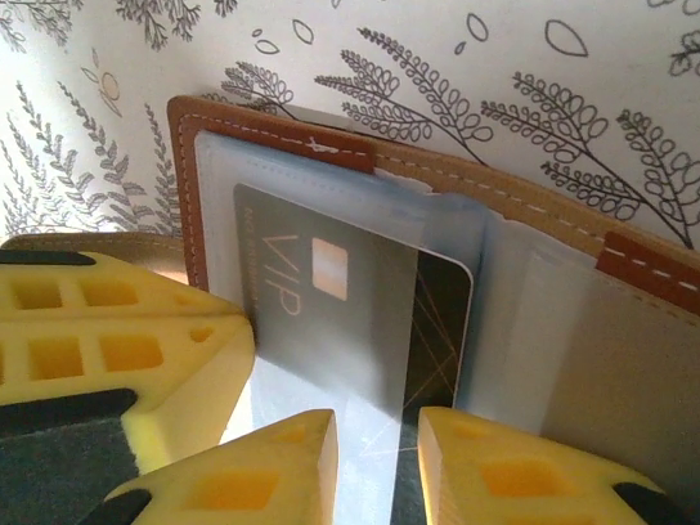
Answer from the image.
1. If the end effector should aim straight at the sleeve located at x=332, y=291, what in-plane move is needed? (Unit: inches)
0.4 inches to the left, 0.9 inches up.
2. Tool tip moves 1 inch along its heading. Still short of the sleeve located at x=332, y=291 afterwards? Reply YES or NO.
NO.
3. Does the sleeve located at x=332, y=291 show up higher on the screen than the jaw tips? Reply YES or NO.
YES.
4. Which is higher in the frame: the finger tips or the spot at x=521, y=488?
The finger tips.
